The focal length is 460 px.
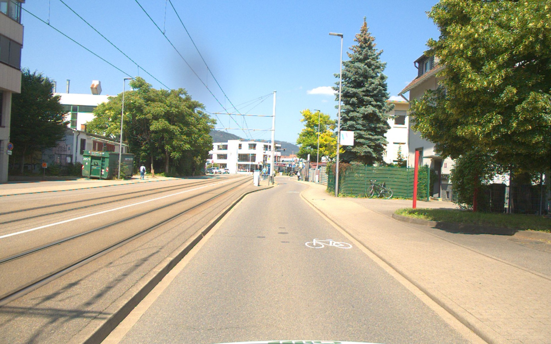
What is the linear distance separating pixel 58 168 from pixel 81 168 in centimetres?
627

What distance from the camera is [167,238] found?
30.3 ft

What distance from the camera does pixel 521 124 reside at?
32.4 feet

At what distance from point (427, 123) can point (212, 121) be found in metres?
55.6

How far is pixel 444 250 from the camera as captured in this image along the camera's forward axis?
889cm

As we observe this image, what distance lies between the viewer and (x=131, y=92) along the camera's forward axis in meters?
65.6

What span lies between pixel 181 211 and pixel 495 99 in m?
9.64

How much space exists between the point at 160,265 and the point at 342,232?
20.1ft

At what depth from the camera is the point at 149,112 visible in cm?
6153

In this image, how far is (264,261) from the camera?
7.98 meters

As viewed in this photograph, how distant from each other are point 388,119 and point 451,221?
28721 mm

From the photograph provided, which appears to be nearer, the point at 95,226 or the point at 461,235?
the point at 95,226

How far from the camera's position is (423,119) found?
523 inches

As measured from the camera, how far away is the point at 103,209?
48.2 ft

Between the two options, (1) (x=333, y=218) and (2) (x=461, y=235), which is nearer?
(2) (x=461, y=235)

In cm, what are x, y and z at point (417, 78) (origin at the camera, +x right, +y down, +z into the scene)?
(981, -617, 3310)

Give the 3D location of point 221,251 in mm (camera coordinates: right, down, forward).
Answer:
(-1115, 1483, 8785)

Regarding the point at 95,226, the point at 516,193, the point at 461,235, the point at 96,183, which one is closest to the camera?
the point at 95,226

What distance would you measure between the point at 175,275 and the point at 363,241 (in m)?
4.80

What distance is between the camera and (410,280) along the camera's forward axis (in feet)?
21.8

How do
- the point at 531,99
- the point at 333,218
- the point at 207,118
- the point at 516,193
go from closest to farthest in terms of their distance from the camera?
the point at 531,99
the point at 333,218
the point at 516,193
the point at 207,118

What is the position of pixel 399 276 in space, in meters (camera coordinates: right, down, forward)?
(1.78, 1.53, 6.95)

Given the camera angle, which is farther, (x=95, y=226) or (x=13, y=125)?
(x=13, y=125)
